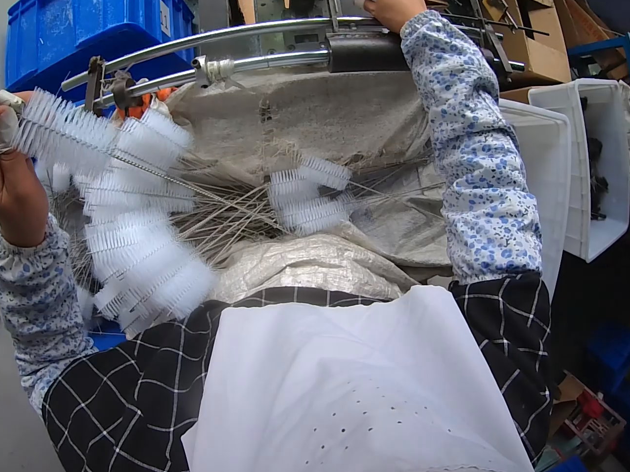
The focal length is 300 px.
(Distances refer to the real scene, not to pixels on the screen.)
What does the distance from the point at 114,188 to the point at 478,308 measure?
0.41 metres

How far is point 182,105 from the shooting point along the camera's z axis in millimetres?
380

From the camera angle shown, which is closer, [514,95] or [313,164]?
[313,164]

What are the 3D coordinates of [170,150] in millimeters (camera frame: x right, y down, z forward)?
(-167, -98, 309)

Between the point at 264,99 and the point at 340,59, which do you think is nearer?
the point at 340,59

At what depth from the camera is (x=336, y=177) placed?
0.42m

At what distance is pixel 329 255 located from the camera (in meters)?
0.38

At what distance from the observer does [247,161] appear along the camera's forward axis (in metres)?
0.42

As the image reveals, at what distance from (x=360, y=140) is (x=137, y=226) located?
33.8 centimetres

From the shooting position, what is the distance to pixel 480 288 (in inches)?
8.48

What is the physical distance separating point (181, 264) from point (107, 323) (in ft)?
1.89

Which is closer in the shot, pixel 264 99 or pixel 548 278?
pixel 264 99

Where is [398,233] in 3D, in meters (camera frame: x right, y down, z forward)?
(0.131, -0.003, 0.464)

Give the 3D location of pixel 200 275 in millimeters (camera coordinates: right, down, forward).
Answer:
(-134, 48, 334)

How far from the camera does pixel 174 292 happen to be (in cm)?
30.2

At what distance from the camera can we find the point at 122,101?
0.27 m

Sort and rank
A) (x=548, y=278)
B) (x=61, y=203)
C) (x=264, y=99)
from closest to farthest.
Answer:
(x=264, y=99) < (x=61, y=203) < (x=548, y=278)

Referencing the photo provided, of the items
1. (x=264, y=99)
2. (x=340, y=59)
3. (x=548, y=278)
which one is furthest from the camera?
(x=548, y=278)

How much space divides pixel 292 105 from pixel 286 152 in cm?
7.0

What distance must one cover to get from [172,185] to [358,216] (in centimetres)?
28.8

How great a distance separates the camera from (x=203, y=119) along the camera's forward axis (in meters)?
0.40

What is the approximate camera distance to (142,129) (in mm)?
279

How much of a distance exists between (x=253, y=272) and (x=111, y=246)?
19.0 centimetres
